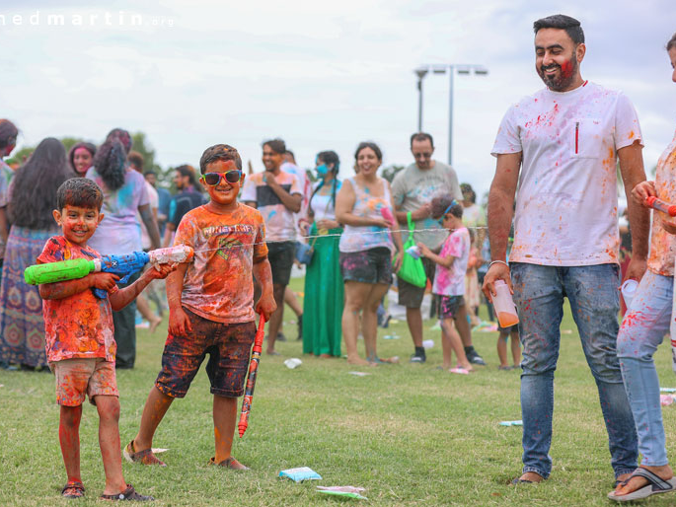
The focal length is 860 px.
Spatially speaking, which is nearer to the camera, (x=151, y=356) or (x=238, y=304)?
(x=238, y=304)

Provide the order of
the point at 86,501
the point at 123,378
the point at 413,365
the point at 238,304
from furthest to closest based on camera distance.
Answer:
the point at 413,365
the point at 123,378
the point at 238,304
the point at 86,501

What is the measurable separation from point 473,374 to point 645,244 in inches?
169

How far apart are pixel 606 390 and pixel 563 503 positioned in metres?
0.60

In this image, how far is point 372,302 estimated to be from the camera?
9101 millimetres

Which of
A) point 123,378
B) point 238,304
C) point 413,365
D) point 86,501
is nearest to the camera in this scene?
point 86,501

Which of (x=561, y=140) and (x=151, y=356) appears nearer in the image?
(x=561, y=140)

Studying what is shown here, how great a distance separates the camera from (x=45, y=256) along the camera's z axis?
3.80m

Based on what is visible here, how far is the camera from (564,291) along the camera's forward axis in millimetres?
4169

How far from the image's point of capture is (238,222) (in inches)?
179

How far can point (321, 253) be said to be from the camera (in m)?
9.70

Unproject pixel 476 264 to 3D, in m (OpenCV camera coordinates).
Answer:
(1.97, 0.16, 12.28)

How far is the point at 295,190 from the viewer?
9650mm

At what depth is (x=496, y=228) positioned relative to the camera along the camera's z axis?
4217mm

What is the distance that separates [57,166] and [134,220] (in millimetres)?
833

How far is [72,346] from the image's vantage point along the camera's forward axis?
12.5 feet

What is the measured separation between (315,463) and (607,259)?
1828 millimetres

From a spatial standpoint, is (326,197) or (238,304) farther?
(326,197)

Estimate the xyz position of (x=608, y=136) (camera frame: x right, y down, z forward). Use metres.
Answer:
(1.27, -0.55, 4.03)

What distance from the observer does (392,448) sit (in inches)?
193

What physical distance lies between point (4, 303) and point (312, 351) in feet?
10.9

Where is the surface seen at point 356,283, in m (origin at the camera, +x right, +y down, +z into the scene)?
(0.19, 0.31, 8.91)

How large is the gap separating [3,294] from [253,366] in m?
4.38
